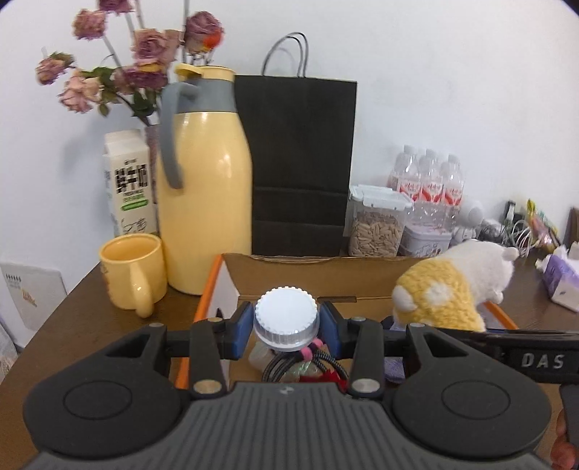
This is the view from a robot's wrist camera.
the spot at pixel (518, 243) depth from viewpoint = 56.1 centimeters
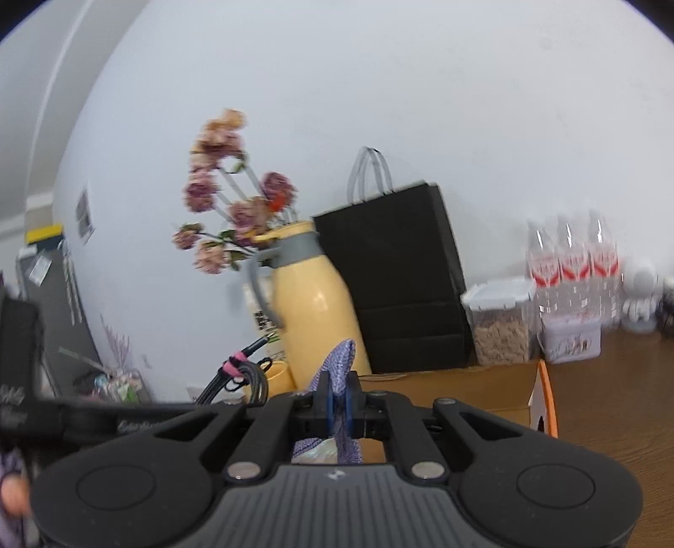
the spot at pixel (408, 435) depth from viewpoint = 7.0 centimeters
